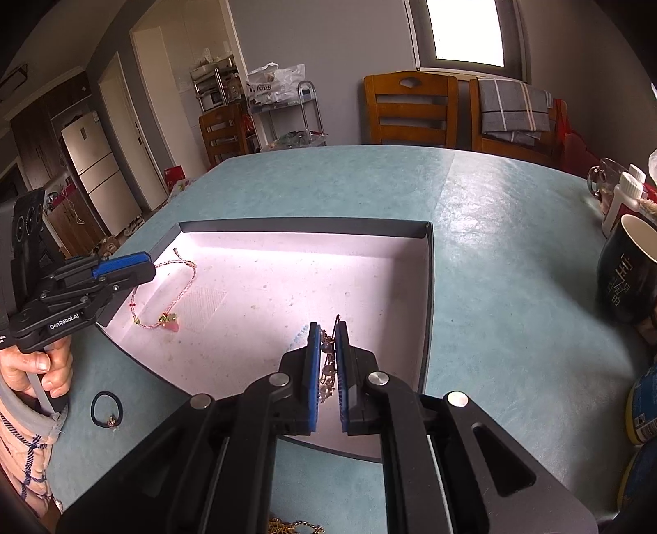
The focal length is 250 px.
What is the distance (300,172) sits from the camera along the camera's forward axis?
1.359 feet

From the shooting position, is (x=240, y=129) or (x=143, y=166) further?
(x=143, y=166)

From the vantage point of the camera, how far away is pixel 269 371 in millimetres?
163

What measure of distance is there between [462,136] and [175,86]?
94.52 inches

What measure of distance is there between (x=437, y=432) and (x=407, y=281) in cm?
14.5

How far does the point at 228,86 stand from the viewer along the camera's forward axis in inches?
72.04

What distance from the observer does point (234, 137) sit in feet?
4.643

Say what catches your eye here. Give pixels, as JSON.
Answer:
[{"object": "black hair tie", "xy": [108, 409]}, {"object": "pearly bead bracelet", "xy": [327, 370]}, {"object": "gold chain", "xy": [290, 529]}]

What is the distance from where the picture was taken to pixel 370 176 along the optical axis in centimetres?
35.6

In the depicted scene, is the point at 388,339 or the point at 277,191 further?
the point at 277,191

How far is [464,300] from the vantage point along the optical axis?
0.575 ft

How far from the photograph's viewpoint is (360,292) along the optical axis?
19.9 cm

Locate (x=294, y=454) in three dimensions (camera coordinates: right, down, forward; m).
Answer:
(-0.019, 0.110, 0.121)

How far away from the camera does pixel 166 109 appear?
160.0cm

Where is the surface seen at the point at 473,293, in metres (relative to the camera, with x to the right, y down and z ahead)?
(0.119, 0.019, 0.178)

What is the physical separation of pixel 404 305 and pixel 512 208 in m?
0.213

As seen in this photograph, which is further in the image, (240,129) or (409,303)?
(240,129)

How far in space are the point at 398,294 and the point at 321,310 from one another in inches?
2.40
